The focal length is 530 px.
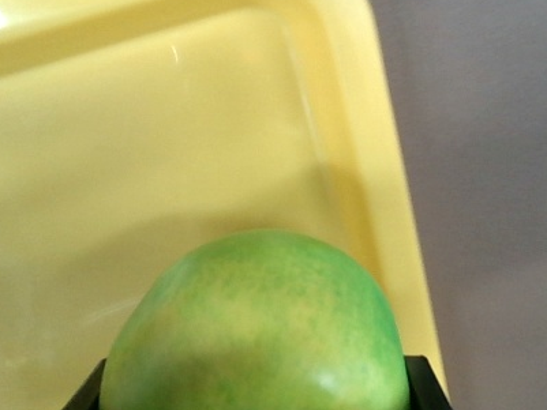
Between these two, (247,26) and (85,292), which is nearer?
(247,26)

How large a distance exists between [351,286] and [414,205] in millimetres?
84

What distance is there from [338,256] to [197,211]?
73 mm

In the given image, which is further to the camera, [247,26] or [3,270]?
[3,270]

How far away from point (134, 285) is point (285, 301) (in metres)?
0.106

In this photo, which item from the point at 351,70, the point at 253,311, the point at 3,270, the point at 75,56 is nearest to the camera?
the point at 253,311

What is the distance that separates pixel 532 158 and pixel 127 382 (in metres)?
0.163

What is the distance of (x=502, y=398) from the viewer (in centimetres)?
24.4

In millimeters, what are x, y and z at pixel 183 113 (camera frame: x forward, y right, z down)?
(181, -31, -31)

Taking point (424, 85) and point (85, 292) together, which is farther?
point (85, 292)

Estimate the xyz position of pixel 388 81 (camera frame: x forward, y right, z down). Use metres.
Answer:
(0.182, 0.040, -0.044)

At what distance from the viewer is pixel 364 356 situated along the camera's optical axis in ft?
0.383

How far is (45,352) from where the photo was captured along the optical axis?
0.713 feet

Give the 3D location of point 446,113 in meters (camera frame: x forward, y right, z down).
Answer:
(0.188, 0.063, -0.033)

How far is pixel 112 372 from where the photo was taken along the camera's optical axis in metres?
0.124

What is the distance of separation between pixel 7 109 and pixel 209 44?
0.234 ft

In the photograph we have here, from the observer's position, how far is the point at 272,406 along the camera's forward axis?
11.1 cm

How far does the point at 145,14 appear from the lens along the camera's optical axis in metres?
0.157

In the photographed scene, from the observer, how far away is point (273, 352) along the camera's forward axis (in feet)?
0.367

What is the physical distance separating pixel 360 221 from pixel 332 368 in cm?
7.4

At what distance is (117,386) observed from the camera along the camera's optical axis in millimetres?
121

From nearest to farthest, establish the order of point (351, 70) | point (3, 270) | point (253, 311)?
point (253, 311) → point (351, 70) → point (3, 270)

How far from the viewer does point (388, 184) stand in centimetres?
16.4
